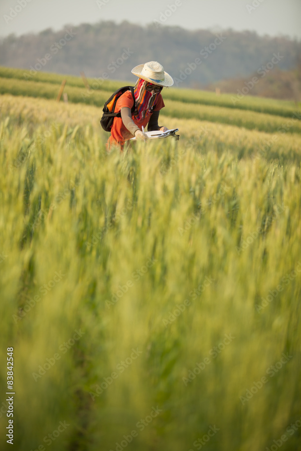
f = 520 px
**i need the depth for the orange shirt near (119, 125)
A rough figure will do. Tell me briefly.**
The range from the camera to the orange shirt near (119, 125) is 3.91m.

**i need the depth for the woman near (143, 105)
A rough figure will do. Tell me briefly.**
The range from the camera to the woman near (143, 105) is 3.78m.

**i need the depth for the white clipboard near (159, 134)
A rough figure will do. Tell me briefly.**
The range from the camera to the white clipboard near (159, 134) is 3.36m.

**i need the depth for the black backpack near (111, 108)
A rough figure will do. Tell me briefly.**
The range from the camera to the black backpack near (111, 108) is 3.84m.

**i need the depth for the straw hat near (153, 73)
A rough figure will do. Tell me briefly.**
The range from the camera to the straw hat near (153, 73) is 3.51m.

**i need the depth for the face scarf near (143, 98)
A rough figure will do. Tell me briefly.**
The range from the camera to the face scarf near (143, 98) is 3.73m.

